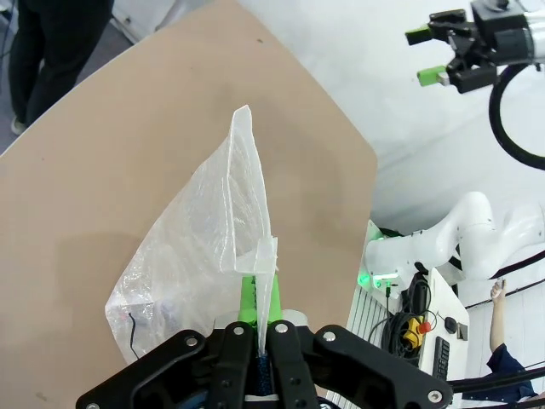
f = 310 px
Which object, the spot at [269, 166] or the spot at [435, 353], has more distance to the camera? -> spot at [435, 353]
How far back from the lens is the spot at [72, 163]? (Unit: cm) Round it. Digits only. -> 32
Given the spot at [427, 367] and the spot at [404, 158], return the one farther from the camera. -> spot at [404, 158]
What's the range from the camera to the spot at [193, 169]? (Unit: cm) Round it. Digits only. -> 43
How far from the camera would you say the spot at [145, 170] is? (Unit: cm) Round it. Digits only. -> 38
